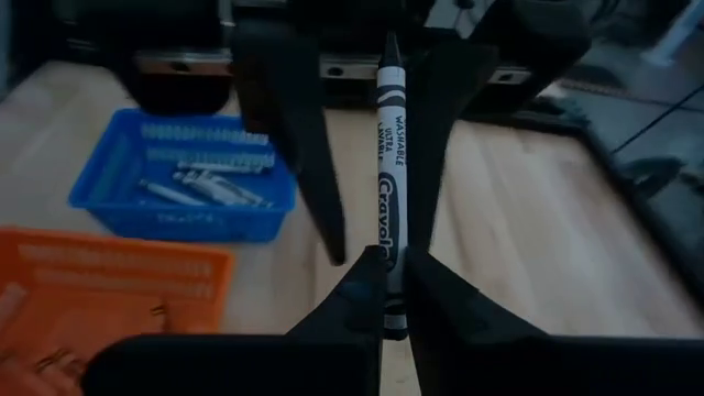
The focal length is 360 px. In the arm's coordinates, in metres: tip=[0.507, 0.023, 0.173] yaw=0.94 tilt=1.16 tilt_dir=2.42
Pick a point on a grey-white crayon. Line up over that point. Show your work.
Grey-white crayon: at (387, 165)
Going straight down, the gripper lands at: (391, 260)
Offset right in the picture ≈ -0.006 m
Offset up in the picture ≈ 0.015 m
Picture right, in the arm's axes = (cos(yaw), sin(yaw)) = (cos(0.94), sin(0.94)) = (0.590, 0.808)
Picture up, in the arm's axes = (-sin(yaw), cos(yaw)) = (-0.808, 0.590)
Move = offset right × picture right + offset up × picture up = -0.006 × (0.590, 0.808) + 0.015 × (-0.808, 0.590) = (-0.016, 0.004) m
New position = tip + move = (0.507, 0.023) + (-0.016, 0.004) = (0.491, 0.027) m
Length of the move = √((-0.016)² + 0.004²) = 0.016 m
Lined up to begin with (within 0.02 m)? 0.016 < 0.02, so yes
